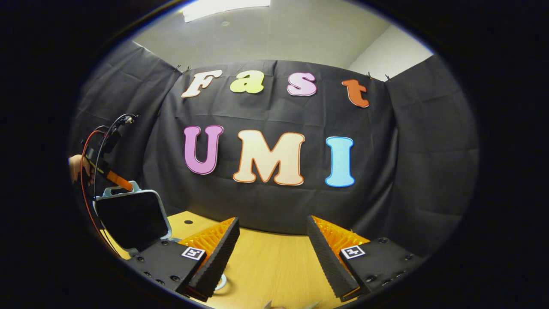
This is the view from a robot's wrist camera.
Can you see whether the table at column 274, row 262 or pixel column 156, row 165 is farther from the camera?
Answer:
Probably pixel column 156, row 165.
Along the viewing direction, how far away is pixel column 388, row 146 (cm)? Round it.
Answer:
It's about 69 centimeters away.
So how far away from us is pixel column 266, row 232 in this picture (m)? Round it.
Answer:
Its depth is about 0.70 meters.
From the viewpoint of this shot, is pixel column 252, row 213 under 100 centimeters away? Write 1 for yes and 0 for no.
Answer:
1
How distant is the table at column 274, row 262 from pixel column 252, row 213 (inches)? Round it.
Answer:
Roughly 14 inches.
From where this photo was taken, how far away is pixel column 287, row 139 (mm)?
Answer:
Approximately 751 millimeters.
